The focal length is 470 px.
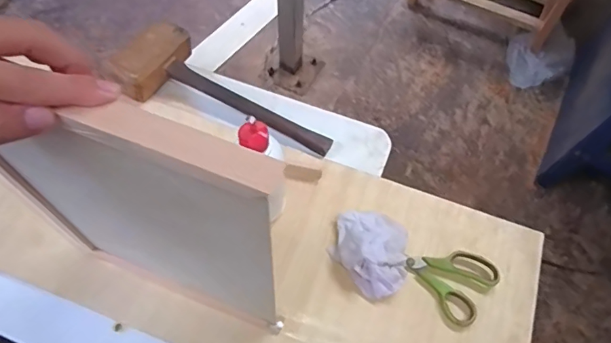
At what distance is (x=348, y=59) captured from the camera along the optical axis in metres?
1.485

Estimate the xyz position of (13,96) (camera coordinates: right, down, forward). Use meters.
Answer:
(-0.158, -0.041, 0.253)

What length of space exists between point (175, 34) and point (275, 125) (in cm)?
24.3

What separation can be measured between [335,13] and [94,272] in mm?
1243

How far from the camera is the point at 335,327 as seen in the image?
2.000ft

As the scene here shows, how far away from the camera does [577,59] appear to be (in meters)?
1.460

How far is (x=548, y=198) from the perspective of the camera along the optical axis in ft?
4.023

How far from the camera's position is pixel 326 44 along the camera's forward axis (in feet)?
4.966

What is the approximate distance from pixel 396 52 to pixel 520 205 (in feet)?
2.044

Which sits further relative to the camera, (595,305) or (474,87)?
(474,87)

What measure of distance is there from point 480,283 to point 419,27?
115.1cm

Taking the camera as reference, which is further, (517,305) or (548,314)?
(548,314)

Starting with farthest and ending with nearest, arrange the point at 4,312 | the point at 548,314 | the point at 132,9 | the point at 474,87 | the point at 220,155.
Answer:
the point at 132,9
the point at 474,87
the point at 548,314
the point at 4,312
the point at 220,155

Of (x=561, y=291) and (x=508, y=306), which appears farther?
(x=561, y=291)

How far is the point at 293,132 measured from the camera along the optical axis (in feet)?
2.476

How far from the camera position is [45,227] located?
2.099 feet

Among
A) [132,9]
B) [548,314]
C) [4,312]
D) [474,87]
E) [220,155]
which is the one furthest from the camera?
[132,9]

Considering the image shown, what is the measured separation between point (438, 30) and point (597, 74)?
517 millimetres

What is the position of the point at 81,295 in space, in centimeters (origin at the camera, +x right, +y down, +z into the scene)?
(-30.5, 17.0, 63.7)

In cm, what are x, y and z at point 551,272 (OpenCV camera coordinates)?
(59.4, 24.5, 112.9)

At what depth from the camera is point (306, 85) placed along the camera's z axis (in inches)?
54.37

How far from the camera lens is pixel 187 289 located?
61.8 centimetres

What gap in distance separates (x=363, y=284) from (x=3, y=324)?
0.479m
